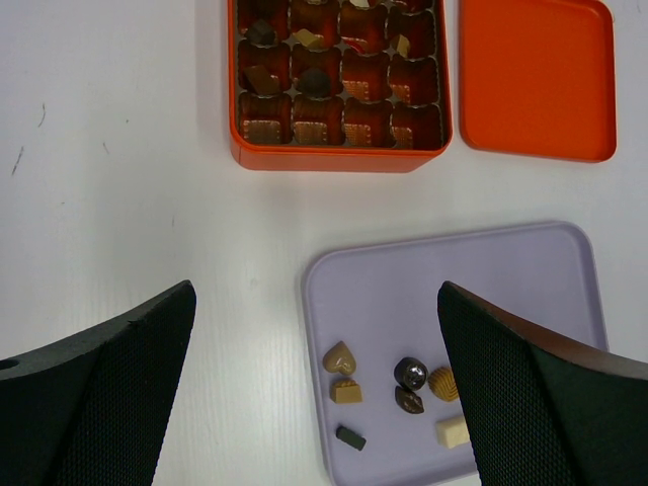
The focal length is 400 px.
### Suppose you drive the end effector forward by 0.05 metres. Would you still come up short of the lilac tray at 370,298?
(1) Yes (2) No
1

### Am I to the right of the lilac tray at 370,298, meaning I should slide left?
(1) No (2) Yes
1

